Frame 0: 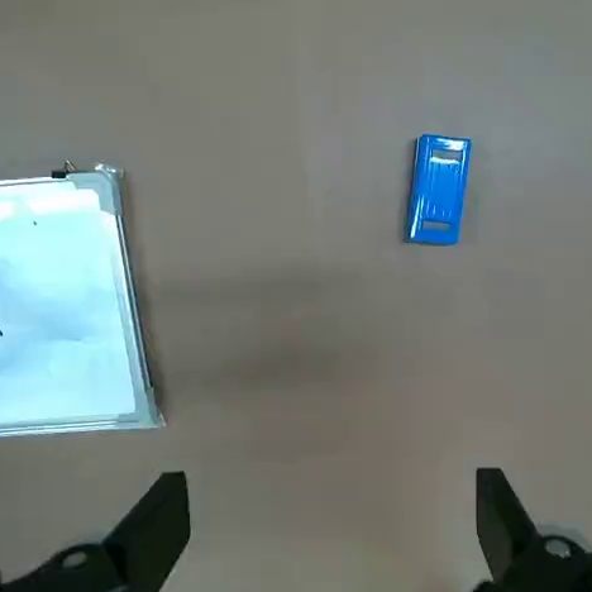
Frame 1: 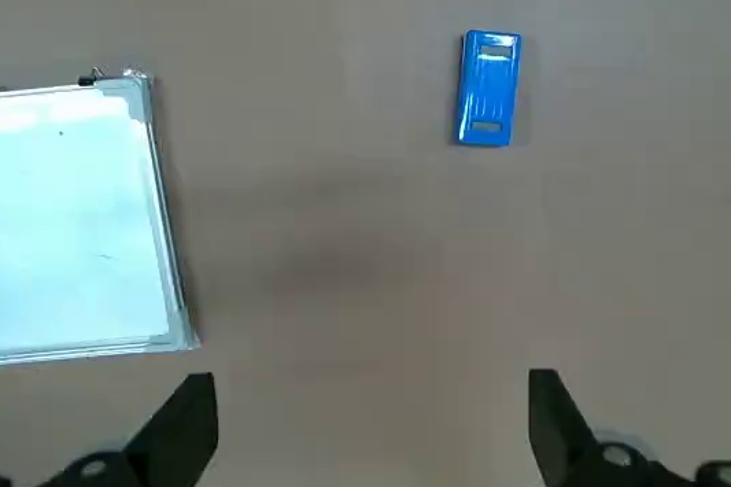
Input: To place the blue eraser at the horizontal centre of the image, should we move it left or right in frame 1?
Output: left
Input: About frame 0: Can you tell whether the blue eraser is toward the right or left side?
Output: right
